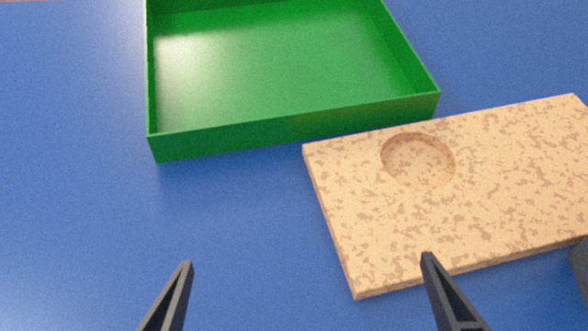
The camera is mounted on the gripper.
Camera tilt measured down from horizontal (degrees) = 51
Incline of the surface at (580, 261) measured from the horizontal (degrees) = 90
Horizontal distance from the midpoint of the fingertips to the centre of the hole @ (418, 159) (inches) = 4
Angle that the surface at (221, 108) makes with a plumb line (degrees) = 90
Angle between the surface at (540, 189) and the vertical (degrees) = 90
